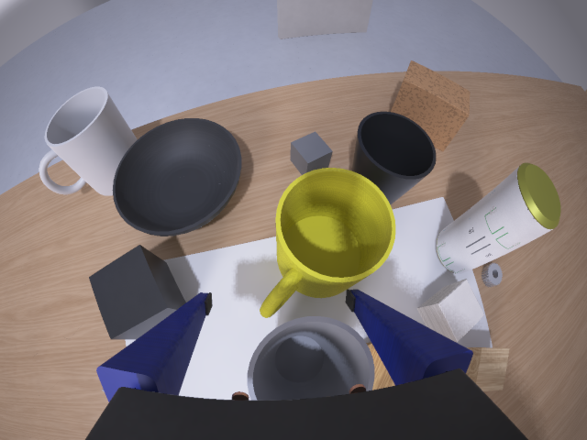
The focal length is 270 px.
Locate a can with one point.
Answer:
(501, 221)

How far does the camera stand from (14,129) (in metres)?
1.233

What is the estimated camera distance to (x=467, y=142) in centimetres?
32.4

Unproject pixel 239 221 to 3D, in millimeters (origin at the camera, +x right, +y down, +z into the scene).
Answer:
(-53, 1, 259)

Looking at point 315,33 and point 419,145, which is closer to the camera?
point 419,145

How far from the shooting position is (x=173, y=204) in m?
0.259

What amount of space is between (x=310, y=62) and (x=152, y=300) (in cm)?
164.1

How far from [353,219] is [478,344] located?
19.6 centimetres

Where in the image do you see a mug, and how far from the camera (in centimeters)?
(329, 235), 25.3 centimeters

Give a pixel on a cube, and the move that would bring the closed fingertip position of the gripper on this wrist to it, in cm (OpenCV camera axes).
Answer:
[310, 153], offset (2.5, -11.5, 9.6)

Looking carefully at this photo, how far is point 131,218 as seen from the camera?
0.725 feet

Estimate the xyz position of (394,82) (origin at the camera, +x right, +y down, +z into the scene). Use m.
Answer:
(0.164, -0.212, 0.362)

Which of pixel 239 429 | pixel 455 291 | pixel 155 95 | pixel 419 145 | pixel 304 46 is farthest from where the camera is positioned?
pixel 304 46

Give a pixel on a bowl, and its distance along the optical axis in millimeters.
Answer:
(177,177), 272 millimeters

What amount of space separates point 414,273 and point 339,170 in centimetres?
13.6

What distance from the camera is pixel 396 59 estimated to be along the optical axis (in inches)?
60.33

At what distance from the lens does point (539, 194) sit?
0.132m

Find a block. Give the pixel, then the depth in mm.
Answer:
[135,293], 169 mm

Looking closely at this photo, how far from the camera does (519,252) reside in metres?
0.261

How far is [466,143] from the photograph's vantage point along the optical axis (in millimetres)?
323

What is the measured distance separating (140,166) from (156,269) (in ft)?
0.433

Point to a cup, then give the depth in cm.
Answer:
(309, 361), 20.6 cm

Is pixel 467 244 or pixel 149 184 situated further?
pixel 149 184
